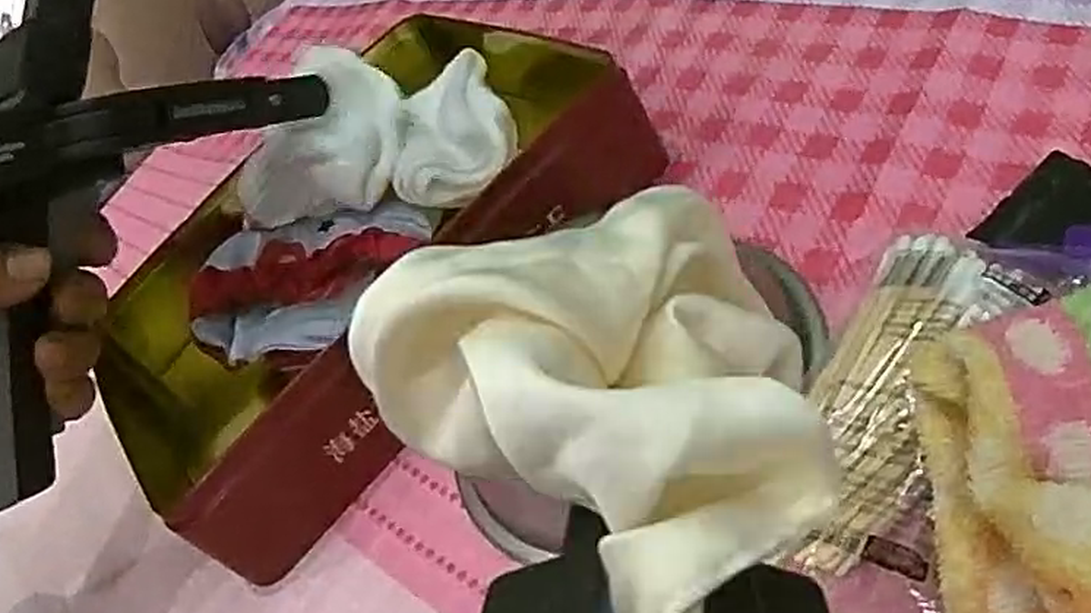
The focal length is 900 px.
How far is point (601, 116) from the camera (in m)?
0.331
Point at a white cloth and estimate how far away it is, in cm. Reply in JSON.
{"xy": [458, 144], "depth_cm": 38.2}
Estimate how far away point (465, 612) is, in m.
0.254
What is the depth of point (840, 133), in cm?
33.3
